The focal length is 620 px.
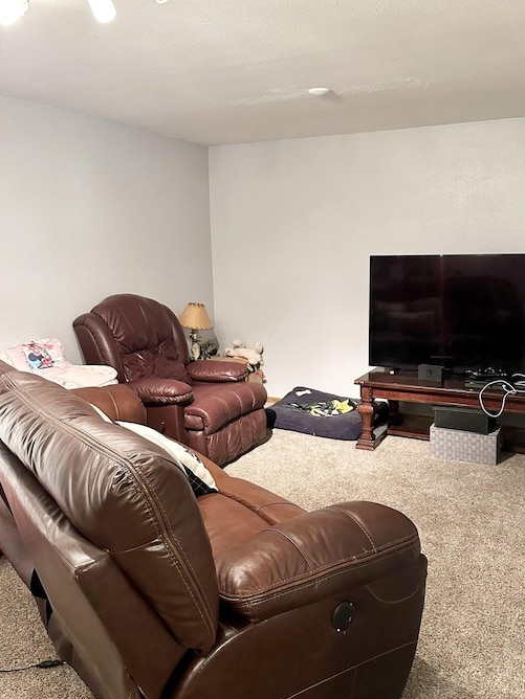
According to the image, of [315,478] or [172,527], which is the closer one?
[172,527]

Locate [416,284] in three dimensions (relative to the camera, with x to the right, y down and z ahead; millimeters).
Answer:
(1137, -483, 4512)

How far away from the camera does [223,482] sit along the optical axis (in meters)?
2.67

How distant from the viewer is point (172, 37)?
2622 millimetres

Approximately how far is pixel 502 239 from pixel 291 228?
1.78 meters

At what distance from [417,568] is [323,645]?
36 cm

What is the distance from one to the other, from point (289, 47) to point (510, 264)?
223 centimetres

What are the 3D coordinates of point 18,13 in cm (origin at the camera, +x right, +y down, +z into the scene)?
(-77, -107, 195)

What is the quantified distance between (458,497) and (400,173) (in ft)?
8.61

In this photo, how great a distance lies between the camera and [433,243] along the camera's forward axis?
4.85m

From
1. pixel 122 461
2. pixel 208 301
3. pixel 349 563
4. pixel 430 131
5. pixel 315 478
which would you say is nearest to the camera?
pixel 122 461

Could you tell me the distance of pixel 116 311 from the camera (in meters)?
4.42

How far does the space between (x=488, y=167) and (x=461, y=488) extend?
2.40 metres

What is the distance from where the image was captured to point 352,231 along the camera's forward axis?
5.16m

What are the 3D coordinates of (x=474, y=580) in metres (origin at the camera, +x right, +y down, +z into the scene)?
(0.93, 1.02, 2.70)

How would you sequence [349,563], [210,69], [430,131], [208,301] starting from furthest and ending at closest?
[208,301], [430,131], [210,69], [349,563]

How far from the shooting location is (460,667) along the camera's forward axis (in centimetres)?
217

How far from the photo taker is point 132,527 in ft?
4.01

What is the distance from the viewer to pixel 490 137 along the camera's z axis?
4.49m

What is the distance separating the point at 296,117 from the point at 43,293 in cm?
214

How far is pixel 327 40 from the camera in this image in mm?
2689

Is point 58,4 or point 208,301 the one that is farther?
point 208,301

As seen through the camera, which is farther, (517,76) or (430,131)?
(430,131)
